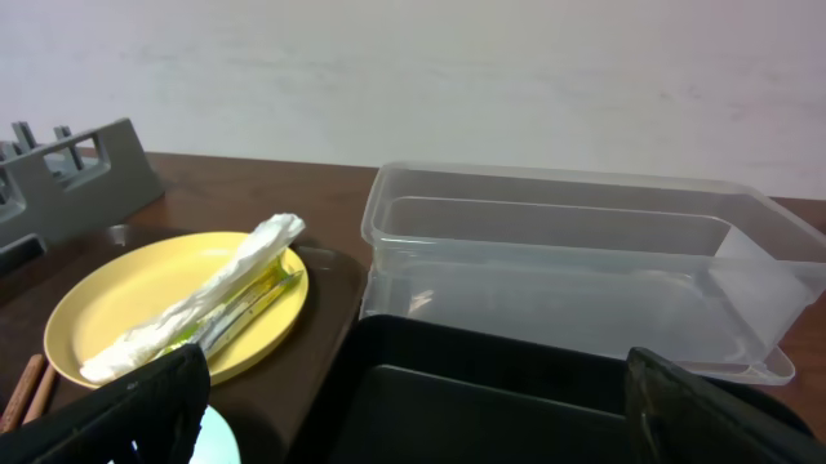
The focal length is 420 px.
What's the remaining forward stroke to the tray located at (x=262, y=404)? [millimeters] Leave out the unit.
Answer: 129
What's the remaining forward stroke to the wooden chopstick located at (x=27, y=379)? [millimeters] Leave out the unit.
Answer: 136
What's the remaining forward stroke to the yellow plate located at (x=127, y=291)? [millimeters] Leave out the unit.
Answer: 229
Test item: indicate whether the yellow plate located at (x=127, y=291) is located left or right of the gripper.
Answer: left
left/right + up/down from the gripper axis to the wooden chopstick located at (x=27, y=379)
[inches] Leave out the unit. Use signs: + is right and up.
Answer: -10.0, -5.3
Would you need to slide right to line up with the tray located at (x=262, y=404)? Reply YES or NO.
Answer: NO
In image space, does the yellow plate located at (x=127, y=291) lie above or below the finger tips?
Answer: above
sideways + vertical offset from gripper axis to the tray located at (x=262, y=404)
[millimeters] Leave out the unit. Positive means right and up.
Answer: -97, -147
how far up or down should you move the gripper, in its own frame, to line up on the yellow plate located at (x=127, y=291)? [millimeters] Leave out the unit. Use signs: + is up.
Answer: -125
